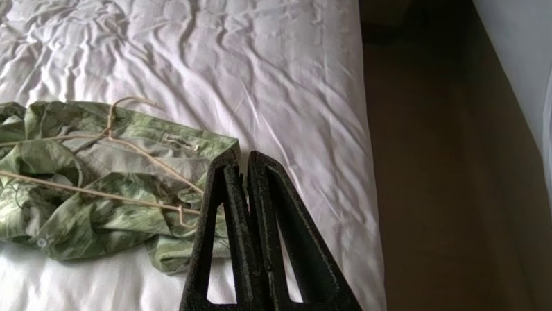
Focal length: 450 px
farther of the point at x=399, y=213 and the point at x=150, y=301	the point at x=399, y=213
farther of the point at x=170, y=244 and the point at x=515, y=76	the point at x=515, y=76
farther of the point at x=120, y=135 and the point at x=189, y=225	the point at x=120, y=135
